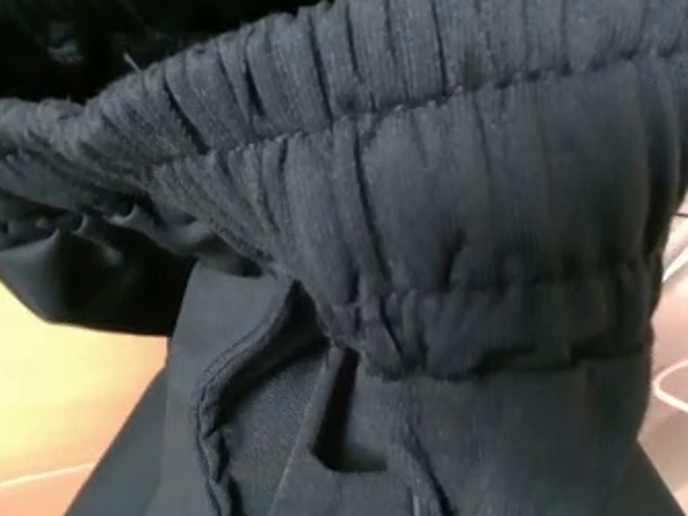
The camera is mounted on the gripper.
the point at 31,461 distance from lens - 3.8 feet
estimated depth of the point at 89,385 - 4.3 feet
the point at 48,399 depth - 4.1 feet
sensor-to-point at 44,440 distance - 3.9 feet
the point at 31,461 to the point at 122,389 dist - 0.7 feet
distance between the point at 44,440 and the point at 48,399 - 0.3 feet
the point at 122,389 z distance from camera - 4.3 feet
